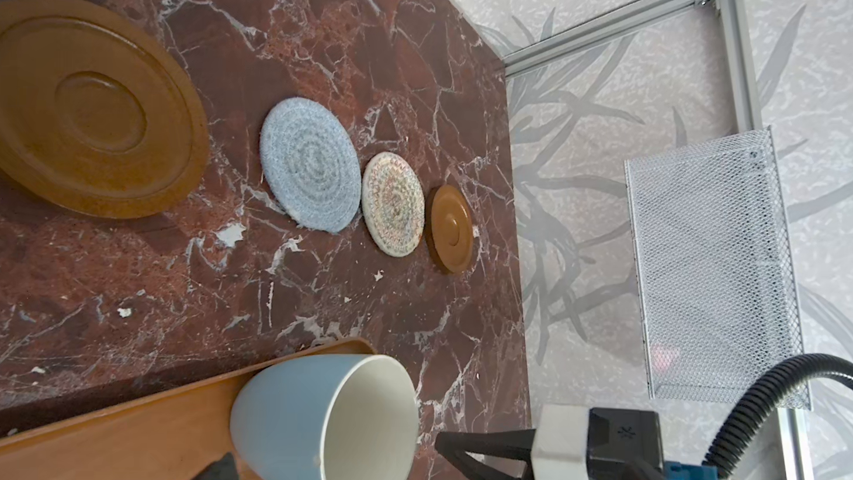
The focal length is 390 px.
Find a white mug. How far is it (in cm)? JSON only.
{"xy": [325, 421], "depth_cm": 19.5}
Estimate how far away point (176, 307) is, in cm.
24.2
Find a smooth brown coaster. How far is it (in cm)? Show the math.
Pixel: (79, 104)
Endpoints: (26, 187), (134, 25)
Size in the image = sqrt((134 - 26)**2 + (187 - 25)**2) = 195 px
Actual size ~ 10.5 cm
Distance from the camera = focal length * actual size / size in the image = 390 * 10.5 / 195 = 21.0 cm
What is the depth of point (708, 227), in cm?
59.4
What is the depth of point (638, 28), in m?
0.710
